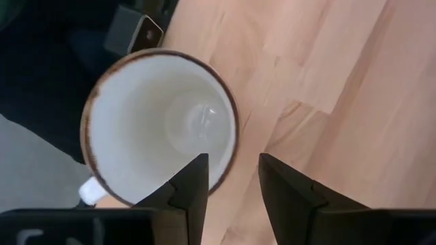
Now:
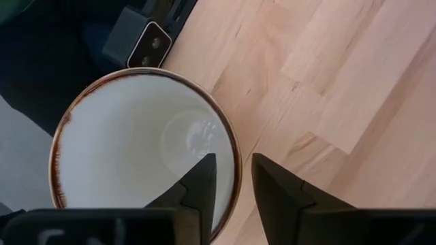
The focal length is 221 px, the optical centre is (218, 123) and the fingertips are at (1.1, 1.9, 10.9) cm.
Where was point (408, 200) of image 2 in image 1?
[381, 153]
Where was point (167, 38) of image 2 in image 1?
[159, 30]
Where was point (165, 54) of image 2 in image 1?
[157, 44]
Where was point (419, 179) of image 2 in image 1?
[389, 131]
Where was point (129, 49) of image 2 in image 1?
[127, 42]
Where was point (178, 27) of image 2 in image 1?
[167, 20]
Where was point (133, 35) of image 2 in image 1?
[129, 29]
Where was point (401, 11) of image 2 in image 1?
out of view
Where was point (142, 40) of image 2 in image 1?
[139, 32]
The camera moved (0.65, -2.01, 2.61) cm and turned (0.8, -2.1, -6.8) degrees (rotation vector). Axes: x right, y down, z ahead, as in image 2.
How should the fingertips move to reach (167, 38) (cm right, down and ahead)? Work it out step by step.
Same point in image 1: (159, 30)
Lens distortion: small
With the camera's turn undone = (159, 30) rotated by (-0.8, 2.1, 6.8) degrees = (179, 29)
Disparity in x = 179 - 167 = 12 px
Pixels from centre = 179 - 218 = -39 px
Depth = (focal length * move right - pixels from centre * move ahead) / disparity = (221 * 0.65 - (-39) * 2.61) / 12 = (143.65 - (-101.79)) / 12 = 245.44 / 12 = 20.5 cm
Right of the camera = (x - centre x) * depth / focal length = (167 - 218) * 20.5 / 221 = -4.7 cm
Down from the camera = (y - centre y) * depth / focal length = (38 - 123) * 20.5 / 221 = -7.9 cm
Offset = (right, down, depth) - fingertips = (-4.7, -7.9, 20.5) - (1.1, 1.9, 10.9) = (-5.8, -9.8, 9.6) cm
If I closed now, would that point be between the fingertips? no
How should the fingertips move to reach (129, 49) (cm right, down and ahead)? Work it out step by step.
Same point in image 1: (127, 42)
Lens distortion: small
With the camera's turn undone = (127, 42) rotated by (-0.8, 2.1, 6.8) degrees = (147, 37)
Disparity in x = 147 - 129 = 18 px
Pixels from centre = 147 - 218 = -71 px
Depth = (focal length * move right - pixels from centre * move ahead) / disparity = (221 * 0.65 - (-71) * 2.61) / 18 = (143.65 - (-185.31)) / 18 = 328.96 / 18 = 18.3 cm
Right of the camera = (x - centre x) * depth / focal length = (129 - 218) * 18.3 / 221 = -7.4 cm
Down from the camera = (y - centre y) * depth / focal length = (49 - 123) * 18.3 / 221 = -6.1 cm
Offset = (right, down, depth) - fingertips = (-7.4, -6.1, 18.3) - (1.1, 1.9, 10.9) = (-8.5, -8.0, 7.4) cm
If I closed now, would that point be between the fingertips? no
